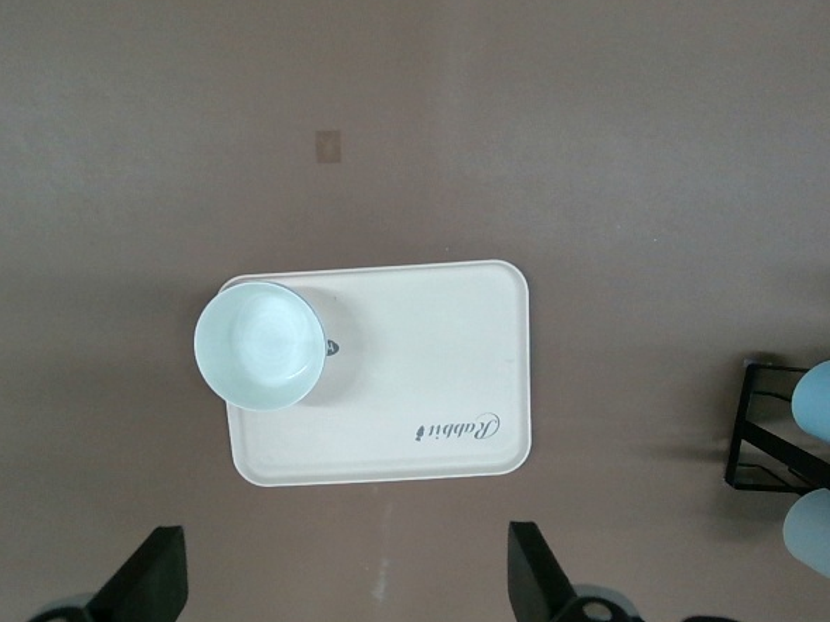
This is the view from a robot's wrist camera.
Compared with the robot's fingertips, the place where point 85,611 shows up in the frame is lower.
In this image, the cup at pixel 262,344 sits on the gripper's left.
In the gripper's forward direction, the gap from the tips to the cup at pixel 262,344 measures 38 cm.
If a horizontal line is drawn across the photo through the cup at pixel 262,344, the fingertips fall below it.
